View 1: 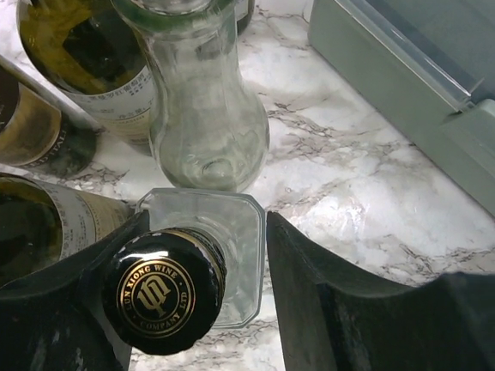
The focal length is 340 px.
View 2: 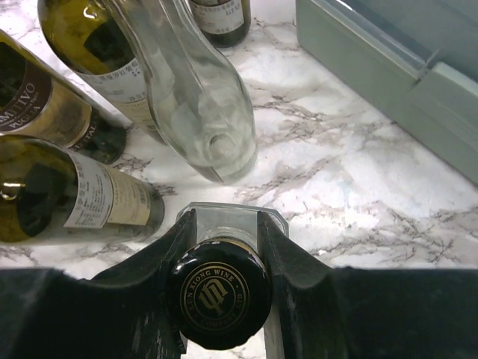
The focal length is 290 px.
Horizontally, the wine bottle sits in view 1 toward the left.
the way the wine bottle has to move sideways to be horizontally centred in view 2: right.
